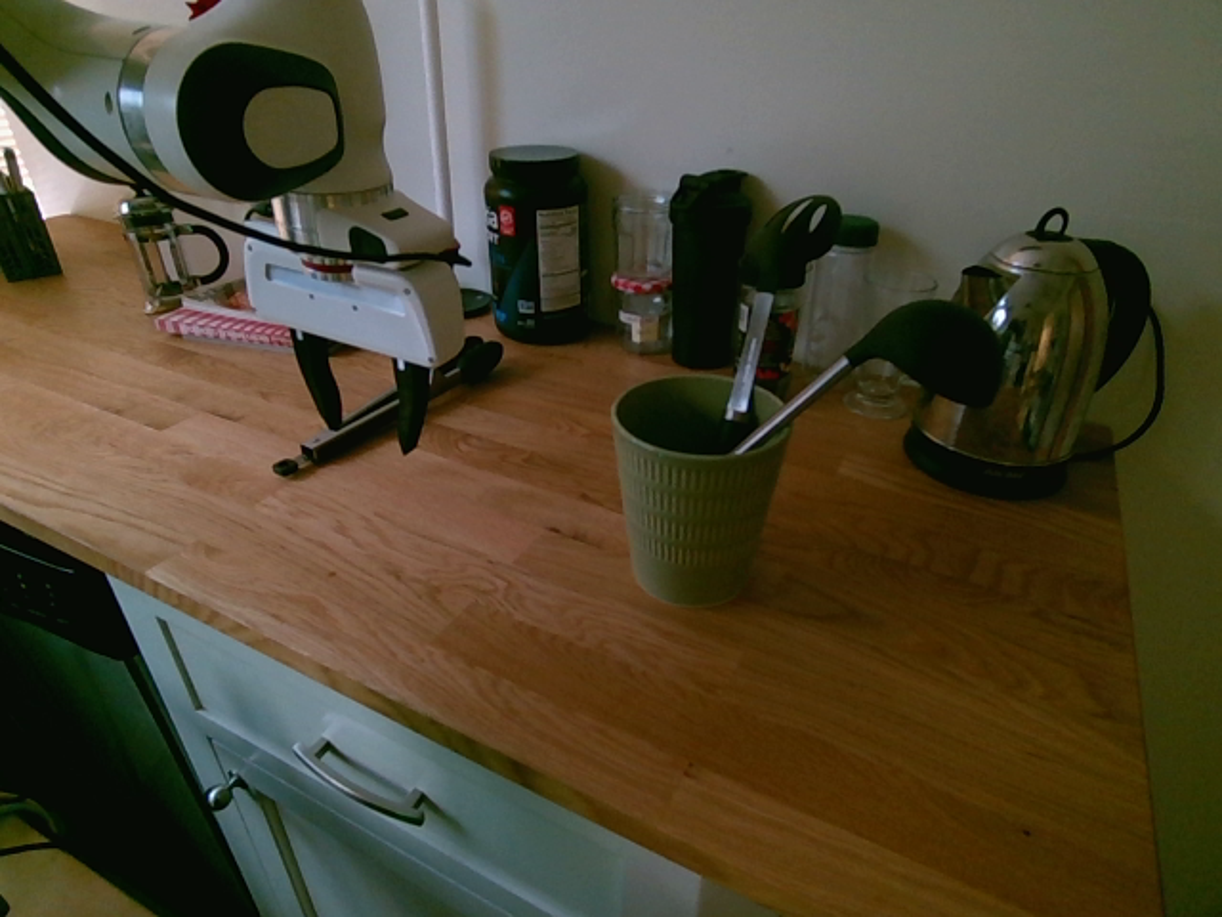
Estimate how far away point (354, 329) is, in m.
0.59
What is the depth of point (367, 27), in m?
0.50
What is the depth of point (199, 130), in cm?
41.2
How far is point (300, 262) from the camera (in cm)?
58.3
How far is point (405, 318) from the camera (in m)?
0.56
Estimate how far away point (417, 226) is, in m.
0.54
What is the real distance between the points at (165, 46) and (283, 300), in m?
0.22
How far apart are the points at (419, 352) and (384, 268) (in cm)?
6.6
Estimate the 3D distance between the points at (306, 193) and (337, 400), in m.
0.21
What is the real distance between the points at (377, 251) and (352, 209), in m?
0.04
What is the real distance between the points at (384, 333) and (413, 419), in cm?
8.5
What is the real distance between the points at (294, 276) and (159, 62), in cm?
19.9
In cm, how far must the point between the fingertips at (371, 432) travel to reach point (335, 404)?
4.4
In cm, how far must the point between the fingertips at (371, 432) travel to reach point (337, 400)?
4.5
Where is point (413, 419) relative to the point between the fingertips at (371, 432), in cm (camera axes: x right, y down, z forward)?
4.7, -1.0, -3.5
